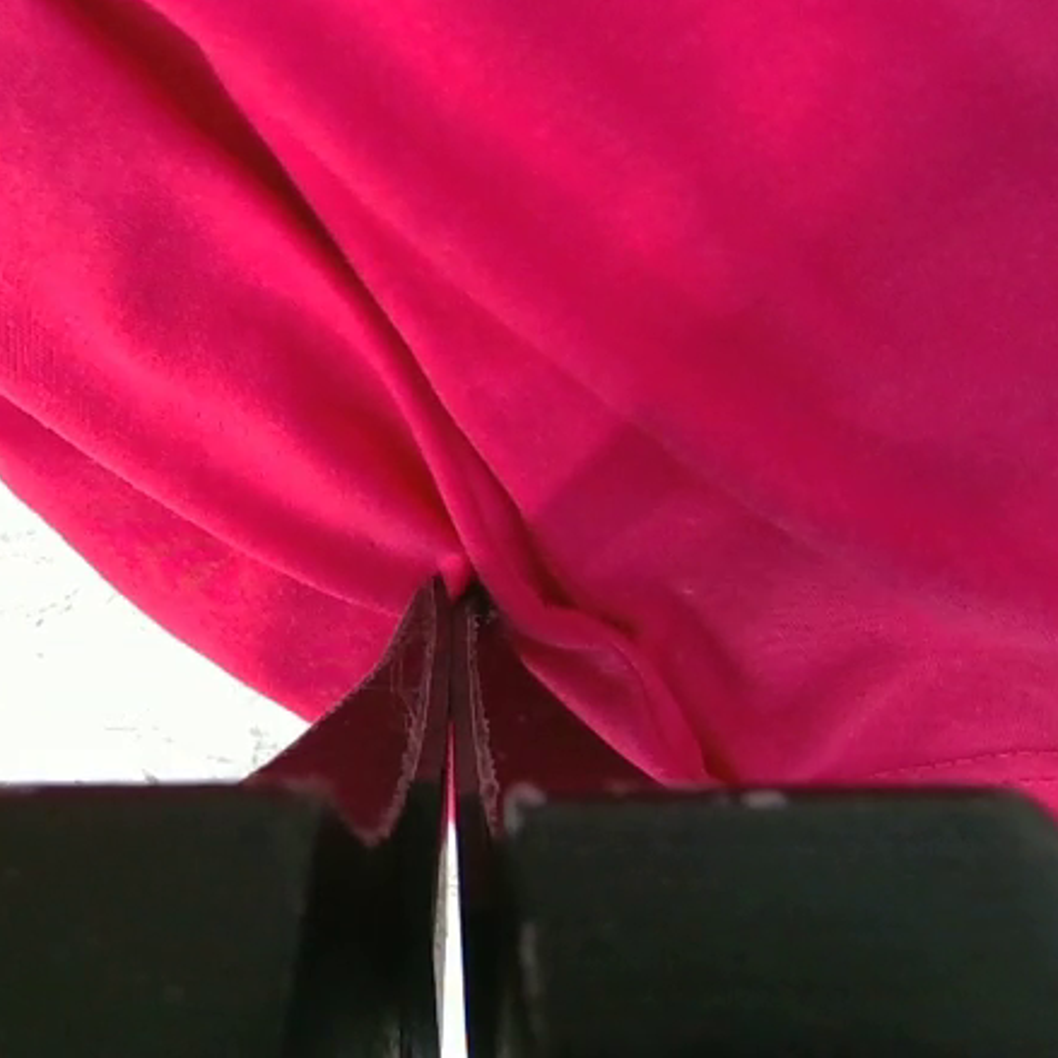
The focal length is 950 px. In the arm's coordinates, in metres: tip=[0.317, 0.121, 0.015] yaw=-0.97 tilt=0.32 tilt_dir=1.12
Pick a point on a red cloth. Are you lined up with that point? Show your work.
Red cloth: pixel (736, 280)
Where the gripper would land: (453, 613)
Gap right in the picture ~ 0.035 m
Gap up in the picture ~ 0.058 m
Picture right, in the arm's axes = (cos(yaw), sin(yaw)) = (cos(-0.97), sin(-0.97)) = (0.565, -0.825)
Picture up, in the arm's axes = (-sin(yaw), cos(yaw)) = (0.825, 0.565)
Move = gap right * picture right + gap up * picture up = 0.035 * (0.565, -0.825) + 0.058 * (0.825, 0.565) = (0.068, 0.004) m
Target = tip + move = (0.317, 0.121) + (0.068, 0.004) = (0.385, 0.125) m
Length of the move = sqrt(0.068**2 + 0.004**2) = 0.068 m
Lined up (within 0.02 m)? 0.068 >= 0.02, so no
